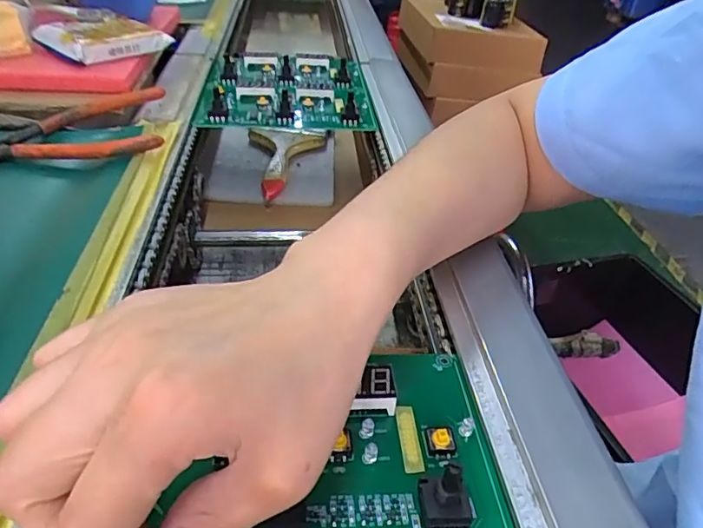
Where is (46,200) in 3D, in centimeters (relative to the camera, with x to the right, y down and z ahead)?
(-20.8, -4.4, 36.4)

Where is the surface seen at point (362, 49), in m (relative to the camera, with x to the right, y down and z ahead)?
(0.013, -0.263, 0.654)

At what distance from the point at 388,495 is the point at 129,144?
1.000 ft

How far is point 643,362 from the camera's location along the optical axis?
1.292 metres

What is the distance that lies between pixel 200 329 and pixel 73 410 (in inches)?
1.55

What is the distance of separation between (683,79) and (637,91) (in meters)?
0.018

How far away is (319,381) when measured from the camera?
0.542 feet

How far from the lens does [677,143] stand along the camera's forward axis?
234 mm

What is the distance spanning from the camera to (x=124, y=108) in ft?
1.543

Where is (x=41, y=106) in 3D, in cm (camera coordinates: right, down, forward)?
(-27.4, -13.9, 47.1)

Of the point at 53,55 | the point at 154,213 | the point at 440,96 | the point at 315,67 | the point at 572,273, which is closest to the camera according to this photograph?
the point at 154,213

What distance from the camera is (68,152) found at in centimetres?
38.4

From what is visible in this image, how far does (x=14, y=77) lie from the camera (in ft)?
1.565

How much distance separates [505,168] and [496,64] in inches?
39.56

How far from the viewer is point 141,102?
45.4cm

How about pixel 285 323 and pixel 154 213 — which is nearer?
pixel 285 323

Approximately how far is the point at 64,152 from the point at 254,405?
31.9 cm

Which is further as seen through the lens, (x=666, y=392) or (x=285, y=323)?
(x=666, y=392)

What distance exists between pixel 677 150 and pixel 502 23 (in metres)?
1.054

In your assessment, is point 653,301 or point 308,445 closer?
point 308,445

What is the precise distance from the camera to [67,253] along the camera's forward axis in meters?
0.329

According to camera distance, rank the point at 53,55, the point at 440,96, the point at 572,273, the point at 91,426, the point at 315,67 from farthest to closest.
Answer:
the point at 572,273 → the point at 440,96 → the point at 315,67 → the point at 53,55 → the point at 91,426

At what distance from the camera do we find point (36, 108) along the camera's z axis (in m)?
0.471
